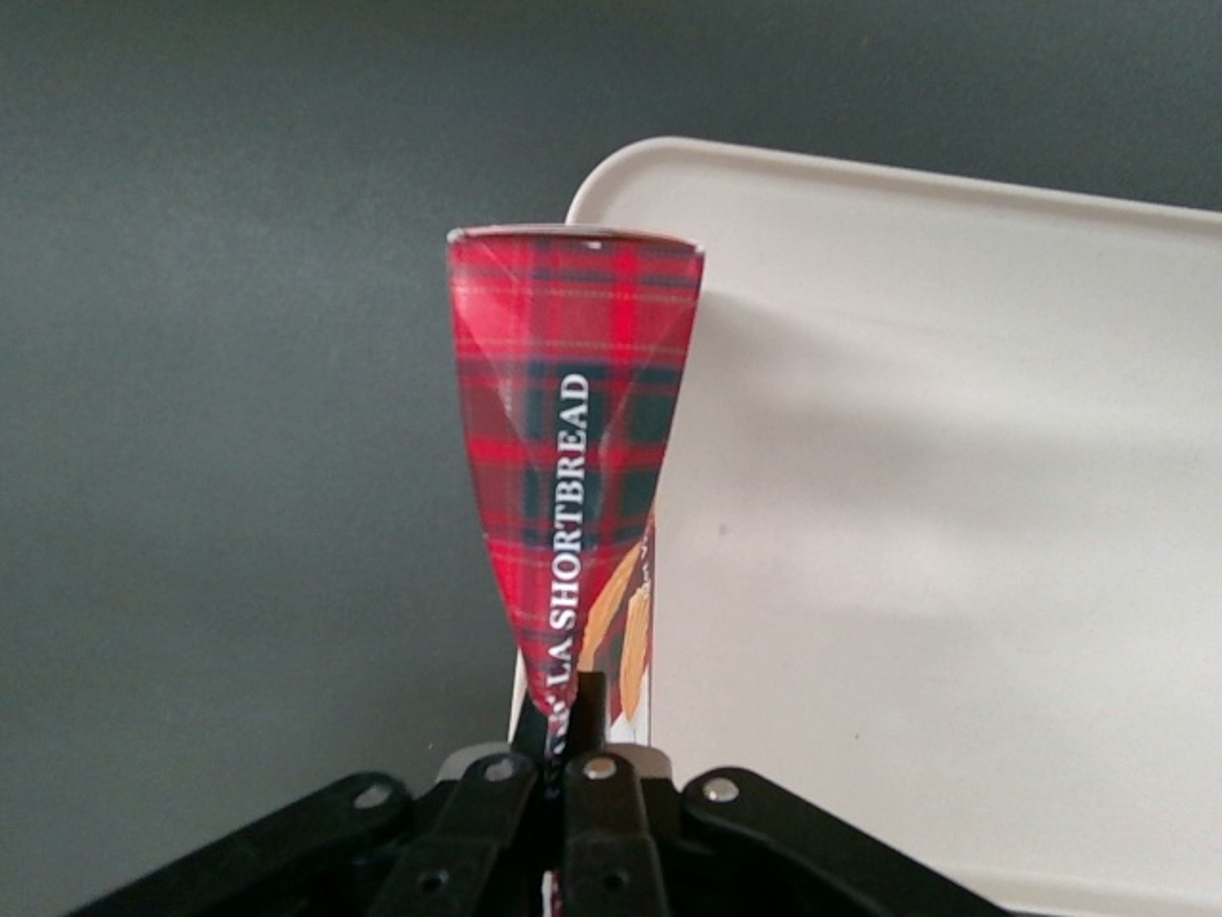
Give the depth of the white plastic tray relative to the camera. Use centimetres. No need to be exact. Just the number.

27

